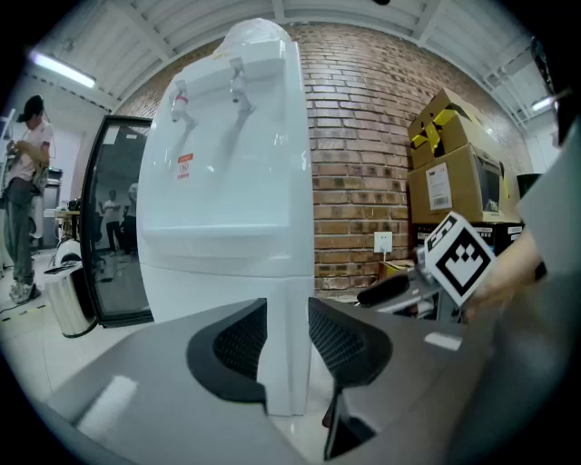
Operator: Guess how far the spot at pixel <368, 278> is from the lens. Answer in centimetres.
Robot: It's roughly 53.5 centimetres from the lens.
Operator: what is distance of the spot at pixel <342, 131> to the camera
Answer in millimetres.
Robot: I'd estimate 516 millimetres.
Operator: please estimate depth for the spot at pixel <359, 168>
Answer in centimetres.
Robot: Looks like 51.9 centimetres.
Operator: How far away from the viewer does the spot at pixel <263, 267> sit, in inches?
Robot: The camera is 5.9 inches from the spot at pixel <263, 267>.
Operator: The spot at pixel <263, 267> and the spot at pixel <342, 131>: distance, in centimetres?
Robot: Approximately 66.9 centimetres.
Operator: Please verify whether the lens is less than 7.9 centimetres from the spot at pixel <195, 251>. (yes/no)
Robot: no
